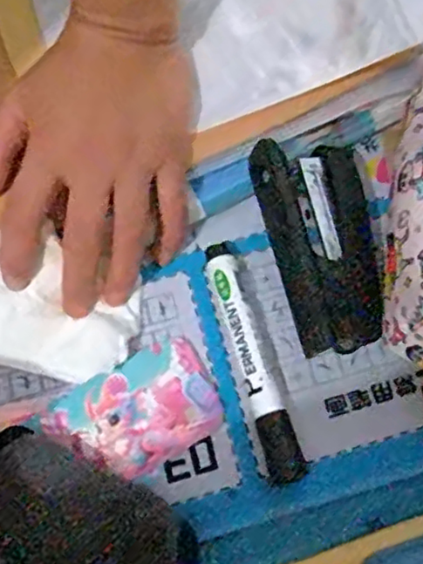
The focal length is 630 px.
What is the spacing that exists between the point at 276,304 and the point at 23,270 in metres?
0.13

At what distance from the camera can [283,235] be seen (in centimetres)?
33.2

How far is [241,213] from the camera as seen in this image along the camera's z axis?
1.179ft

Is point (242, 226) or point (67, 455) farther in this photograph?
point (242, 226)

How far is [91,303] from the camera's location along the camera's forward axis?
34.9 centimetres

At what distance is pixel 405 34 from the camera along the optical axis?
0.33 metres

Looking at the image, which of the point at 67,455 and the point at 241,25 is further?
the point at 241,25

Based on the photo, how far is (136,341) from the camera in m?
0.35

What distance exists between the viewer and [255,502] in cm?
31.6

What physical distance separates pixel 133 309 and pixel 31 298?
5.3cm

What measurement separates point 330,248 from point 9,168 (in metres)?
0.18

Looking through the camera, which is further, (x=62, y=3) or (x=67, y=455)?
(x=62, y=3)

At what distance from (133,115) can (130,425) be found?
16.2cm

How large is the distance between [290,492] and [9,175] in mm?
223

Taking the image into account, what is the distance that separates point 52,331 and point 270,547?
159mm

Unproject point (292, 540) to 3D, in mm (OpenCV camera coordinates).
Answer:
(41, 130, 311)

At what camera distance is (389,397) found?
32.0 cm

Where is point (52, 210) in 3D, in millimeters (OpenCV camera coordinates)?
(-80, -37, 336)

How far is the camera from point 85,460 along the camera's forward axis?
326 millimetres

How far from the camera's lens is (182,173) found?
34.4cm

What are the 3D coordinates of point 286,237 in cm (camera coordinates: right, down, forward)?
(4.0, -2.4, 33.2)
